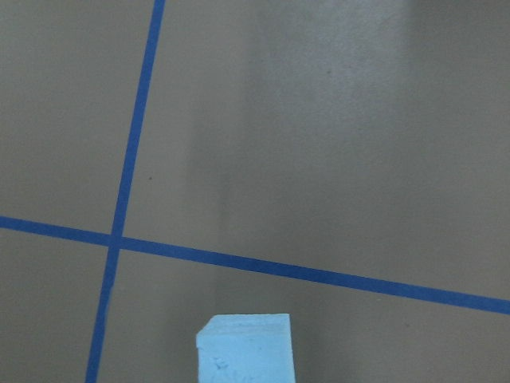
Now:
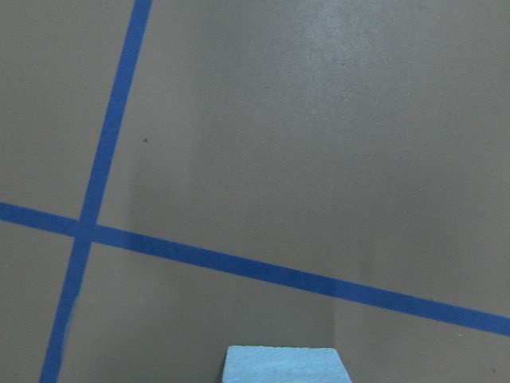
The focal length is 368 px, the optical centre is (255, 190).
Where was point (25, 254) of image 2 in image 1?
[77, 260]
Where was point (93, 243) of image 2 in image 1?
[121, 249]
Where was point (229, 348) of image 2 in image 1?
[215, 316]
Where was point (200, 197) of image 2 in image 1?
[190, 213]
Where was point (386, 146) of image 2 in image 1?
[316, 168]
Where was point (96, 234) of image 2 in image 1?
[122, 243]
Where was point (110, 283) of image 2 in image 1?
[133, 276]
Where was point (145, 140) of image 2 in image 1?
[150, 178]
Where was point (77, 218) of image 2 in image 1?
[109, 233]
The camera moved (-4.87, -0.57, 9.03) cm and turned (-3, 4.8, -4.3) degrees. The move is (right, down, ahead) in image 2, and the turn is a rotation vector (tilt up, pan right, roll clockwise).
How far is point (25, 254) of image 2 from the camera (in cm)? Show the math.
In image 1: (77, 260)
Lens distortion: small
Corrected for the turn = (77, 260) rotated by (3, -4.8, 4.3) degrees = (35, 228)
Shift in y = 228 - 254 = -26 px
Pixels from centre = 228 - 190 = 38 px
Depth = (focal length · move down - pixels from centre · move ahead) / shift = (368 · (-0.57) - 38 · 9.03) / (-26) = (-209.76 - 343.14) / (-26) = -552.9 / (-26) = 21.3 cm
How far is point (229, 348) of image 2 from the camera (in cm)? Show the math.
In image 1: (215, 316)
Lens distortion: small
Corrected for the turn = (215, 316) rotated by (3, -4.8, 4.3) degrees = (176, 292)
Shift in y = 292 - 348 = -56 px
Pixels from centre = 292 - 190 = 102 px
Depth = (focal length · move down - pixels from centre · move ahead) / shift = (368 · (-0.57) - 102 · 9.03) / (-56) = (-209.76 - 921.06) / (-56) = -1130.82 / (-56) = 20.2 cm
